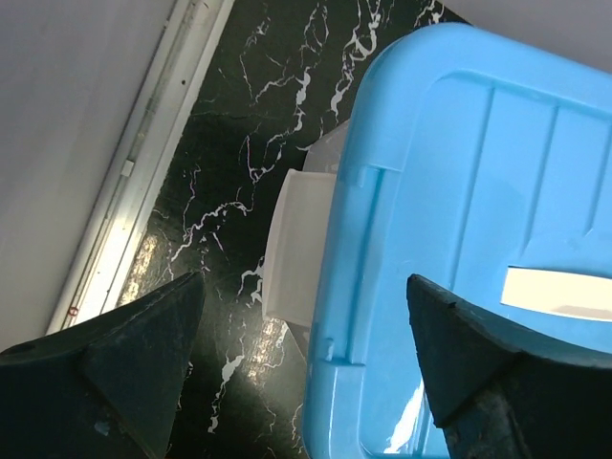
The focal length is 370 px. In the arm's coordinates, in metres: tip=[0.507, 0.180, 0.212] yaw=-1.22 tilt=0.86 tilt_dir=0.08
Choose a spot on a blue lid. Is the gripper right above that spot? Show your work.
Blue lid: pixel (474, 174)
Where the gripper would land: (238, 242)
Gap right in the image ≈ 0.092 m
Gap up in the image ≈ 0.047 m
Image right, in the arm's axes = (cos(yaw), sin(yaw)) = (cos(-1.22), sin(-1.22)) = (0.344, -0.939)
Image up, in the arm's axes = (-sin(yaw), cos(yaw)) = (0.939, 0.344)
Move = gap right × image right + gap up × image up = 0.092 × (0.344, -0.939) + 0.047 × (0.939, 0.344) = (0.076, -0.070) m
Goal = tip + move = (0.507, 0.180) + (0.076, -0.070) = (0.583, 0.110) m
Distance to move = √(0.076² + (-0.070)²) = 0.103 m
Lined up (within 0.02 m)? 0.103 ≥ 0.02, so no
